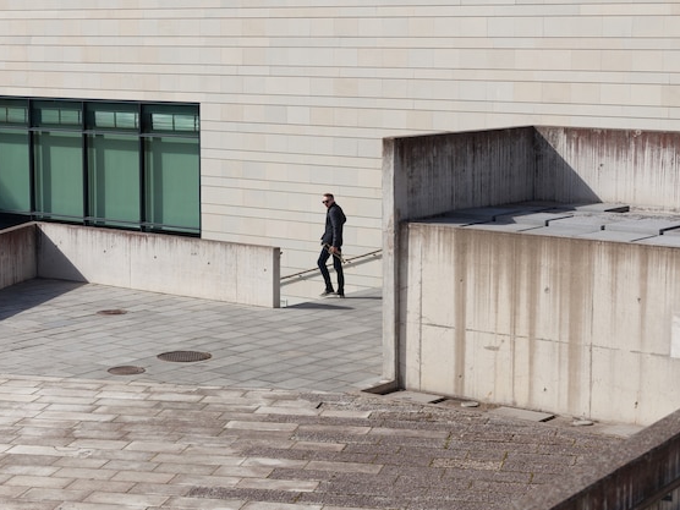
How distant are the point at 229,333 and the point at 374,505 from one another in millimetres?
8146

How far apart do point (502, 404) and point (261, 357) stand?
369cm

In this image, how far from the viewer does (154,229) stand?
101 ft

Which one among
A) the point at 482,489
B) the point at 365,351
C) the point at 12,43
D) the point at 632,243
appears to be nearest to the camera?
the point at 482,489

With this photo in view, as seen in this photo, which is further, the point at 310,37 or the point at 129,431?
the point at 310,37

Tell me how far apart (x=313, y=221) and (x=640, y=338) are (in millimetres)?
12080

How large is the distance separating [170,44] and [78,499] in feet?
55.8

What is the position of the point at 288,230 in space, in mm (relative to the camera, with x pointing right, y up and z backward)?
(-1006, 473, -27915)

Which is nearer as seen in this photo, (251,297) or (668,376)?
(668,376)

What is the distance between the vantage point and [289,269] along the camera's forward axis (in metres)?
27.9

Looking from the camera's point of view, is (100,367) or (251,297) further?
(251,297)

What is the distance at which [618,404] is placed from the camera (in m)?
16.4

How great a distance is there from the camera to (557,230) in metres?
17.8

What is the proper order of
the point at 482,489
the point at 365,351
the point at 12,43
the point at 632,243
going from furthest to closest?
1. the point at 12,43
2. the point at 365,351
3. the point at 632,243
4. the point at 482,489

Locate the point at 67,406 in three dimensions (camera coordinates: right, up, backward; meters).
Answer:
(-3.20, -1.78, -16.93)

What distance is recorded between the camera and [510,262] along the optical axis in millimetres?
16985

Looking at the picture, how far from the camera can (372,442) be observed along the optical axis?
15.3m

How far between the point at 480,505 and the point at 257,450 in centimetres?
284

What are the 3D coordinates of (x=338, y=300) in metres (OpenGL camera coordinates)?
(-0.03, -0.75, -24.00)

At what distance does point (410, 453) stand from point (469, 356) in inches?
112

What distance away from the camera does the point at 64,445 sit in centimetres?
1536

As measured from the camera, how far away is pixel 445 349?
58.0 feet

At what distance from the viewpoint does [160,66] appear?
2949 cm
